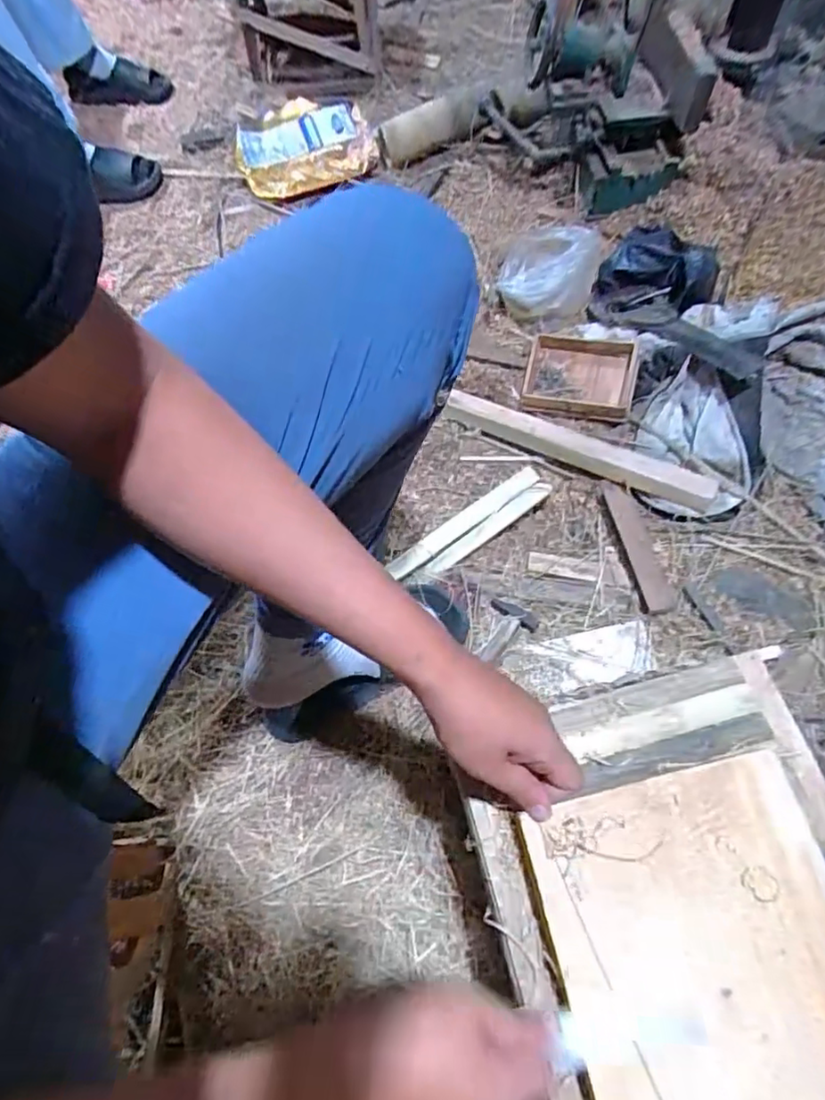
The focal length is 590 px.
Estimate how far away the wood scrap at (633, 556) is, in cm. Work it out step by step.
Endpoints: (609, 482), (663, 614)
Real span ~ 19.2 cm
Span in the image = sqrt((663 - 609)**2 + (614 - 482)**2) = 143 px
Distance from the camera = focal length * real span / span in the image = 590 * 19.2 / 143 = 79.2 cm
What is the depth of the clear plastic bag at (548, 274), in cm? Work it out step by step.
Endpoints: (496, 276), (596, 276)
Real span ~ 16.3 cm
Span in the image = 596 - 496 = 100 px
Distance from the camera = focal length * real span / span in the image = 590 * 16.3 / 100 = 96.2 cm
